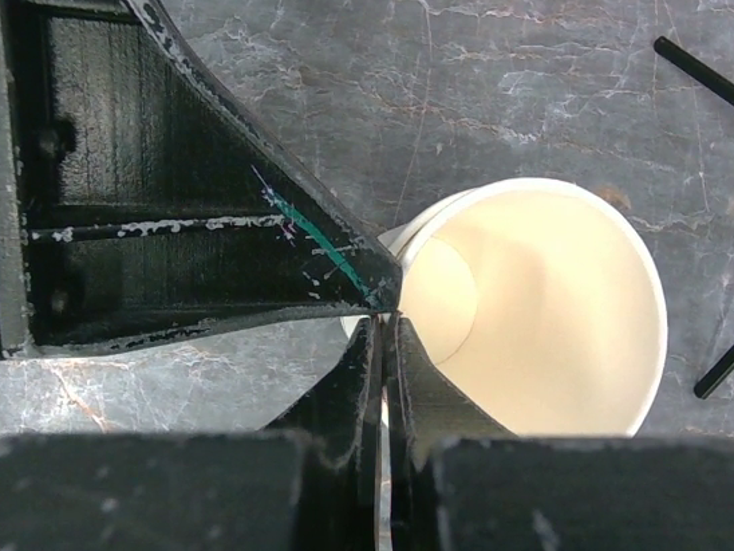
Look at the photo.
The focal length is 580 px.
Q: what depth is pixel 44,156 at
Use cm. Answer in a sentence.
A: Seen from the camera, pixel 44,156 lies at a depth of 10.3 centimetres.
Q: Depth to pixel 685,20, please. Use cm. Answer in a sentence.
A: Measured from the camera, pixel 685,20 is 29.7 centimetres away.
Q: How far is pixel 97,262 away from pixel 223,185 in cm? Answer in a sentence.
A: The 3D distance between pixel 97,262 and pixel 223,185 comes to 2.8 centimetres.
Q: Can you tell how far pixel 244,337 is from the camera in cm? Answer in a sentence.
A: Pixel 244,337 sits 28.6 centimetres from the camera.
Q: Is it the case that pixel 97,262 is closer to the camera than pixel 476,54?
A: yep
Q: Say the depth of pixel 223,185. Use cm. Answer in a sentence.
A: Seen from the camera, pixel 223,185 lies at a depth of 11.8 centimetres.
Q: how far between pixel 244,337 and pixel 223,263
Use cm. Answer in a sentence.
A: The distance separating pixel 244,337 and pixel 223,263 is roughly 16.7 centimetres.
